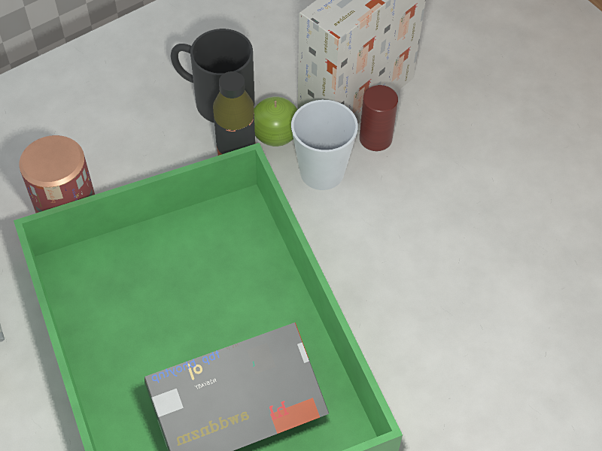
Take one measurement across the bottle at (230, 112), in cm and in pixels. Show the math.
Real span ≈ 4.7 cm
Edge pixels: (214, 114), (254, 110)
Span in the image = √((254 - 214)² + (114 - 110)²) = 40 px
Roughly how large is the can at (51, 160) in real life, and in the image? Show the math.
Real span ≈ 8.1 cm
Edge pixels: (44, 137), (65, 203)
Span in the image = √((65 - 44)² + (203 - 137)²) = 69 px
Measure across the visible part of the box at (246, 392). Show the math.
Real span ≈ 16.6 cm
Edge pixels: (159, 424), (312, 369)
Span in the image = √((312 - 159)² + (424 - 369)²) = 163 px
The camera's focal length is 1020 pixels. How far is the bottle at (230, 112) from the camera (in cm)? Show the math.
Distance = focal length · real span / span in the image = 1020 · 4.7 / 40 = 119.8 cm
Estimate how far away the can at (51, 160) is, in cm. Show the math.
Distance = focal length · real span / span in the image = 1020 · 8.1 / 69 = 119.7 cm
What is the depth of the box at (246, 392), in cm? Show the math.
Distance = focal length · real span / span in the image = 1020 · 16.6 / 163 = 103.9 cm
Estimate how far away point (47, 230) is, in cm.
118.4
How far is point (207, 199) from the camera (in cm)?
126.1
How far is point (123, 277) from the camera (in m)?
1.201
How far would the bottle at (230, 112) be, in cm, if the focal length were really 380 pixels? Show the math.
Distance = focal length · real span / span in the image = 380 · 4.7 / 40 = 44.6 cm
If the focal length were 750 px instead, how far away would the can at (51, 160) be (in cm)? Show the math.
Distance = focal length · real span / span in the image = 750 · 8.1 / 69 = 88.0 cm
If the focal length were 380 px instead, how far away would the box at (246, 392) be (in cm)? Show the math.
Distance = focal length · real span / span in the image = 380 · 16.6 / 163 = 38.7 cm
